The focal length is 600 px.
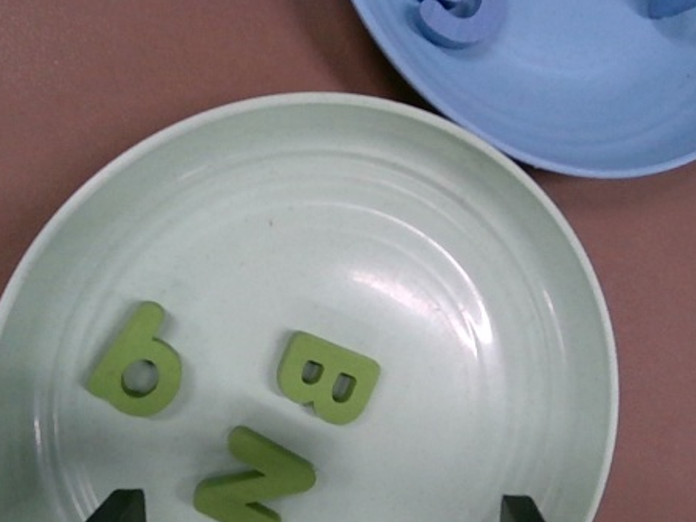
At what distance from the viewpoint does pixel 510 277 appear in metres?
0.210

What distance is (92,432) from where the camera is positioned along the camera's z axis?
0.183 meters

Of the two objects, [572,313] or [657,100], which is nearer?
[572,313]

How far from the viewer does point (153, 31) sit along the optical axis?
0.191 m

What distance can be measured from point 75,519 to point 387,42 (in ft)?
0.559

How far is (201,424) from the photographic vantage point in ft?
0.633

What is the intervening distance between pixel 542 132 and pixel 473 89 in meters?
0.029

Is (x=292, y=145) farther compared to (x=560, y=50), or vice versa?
(x=560, y=50)

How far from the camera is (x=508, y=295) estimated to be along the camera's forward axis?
212mm

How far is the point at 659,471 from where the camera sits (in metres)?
0.238

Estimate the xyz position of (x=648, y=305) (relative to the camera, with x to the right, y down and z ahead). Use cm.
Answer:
(12.0, 1.8, 23.5)

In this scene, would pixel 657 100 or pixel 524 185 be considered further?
pixel 657 100

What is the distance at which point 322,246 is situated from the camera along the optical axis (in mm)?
200

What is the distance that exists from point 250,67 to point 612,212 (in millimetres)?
143

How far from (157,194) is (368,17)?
0.080 m

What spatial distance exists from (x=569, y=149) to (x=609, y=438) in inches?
3.96

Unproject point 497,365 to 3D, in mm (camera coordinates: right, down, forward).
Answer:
(54, 38, 214)

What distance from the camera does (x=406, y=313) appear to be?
0.208m

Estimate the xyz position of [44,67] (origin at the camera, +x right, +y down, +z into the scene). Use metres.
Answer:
(-0.090, -0.057, 0.184)

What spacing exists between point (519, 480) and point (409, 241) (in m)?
0.097

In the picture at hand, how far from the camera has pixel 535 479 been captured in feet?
0.697
